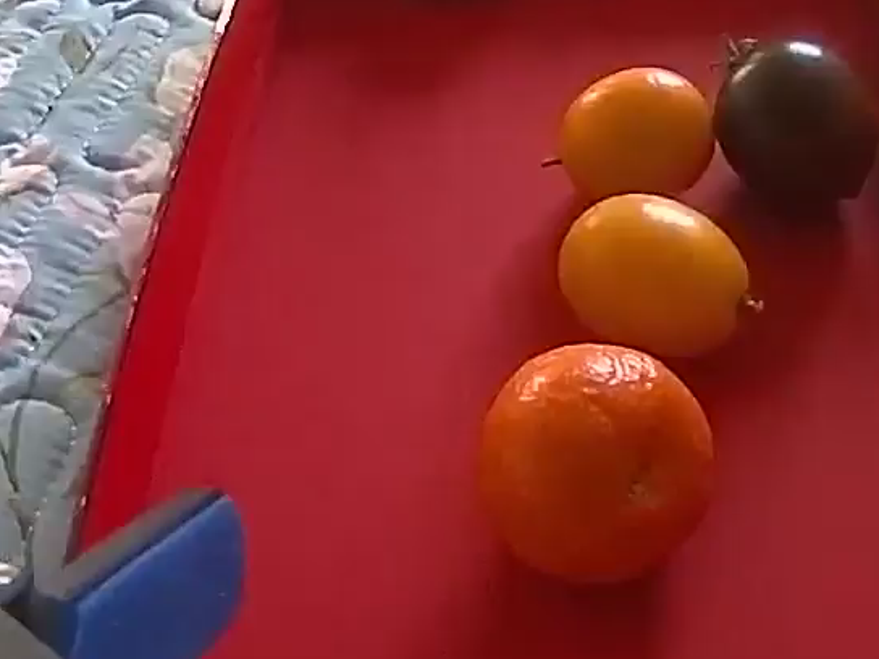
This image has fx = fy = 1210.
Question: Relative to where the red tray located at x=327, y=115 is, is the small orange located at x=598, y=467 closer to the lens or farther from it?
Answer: closer

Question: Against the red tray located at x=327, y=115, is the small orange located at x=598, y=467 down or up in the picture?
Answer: down

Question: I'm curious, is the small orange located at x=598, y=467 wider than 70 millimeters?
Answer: No

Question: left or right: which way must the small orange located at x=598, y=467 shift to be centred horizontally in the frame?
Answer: left

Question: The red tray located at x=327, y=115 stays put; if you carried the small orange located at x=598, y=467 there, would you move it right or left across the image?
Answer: left

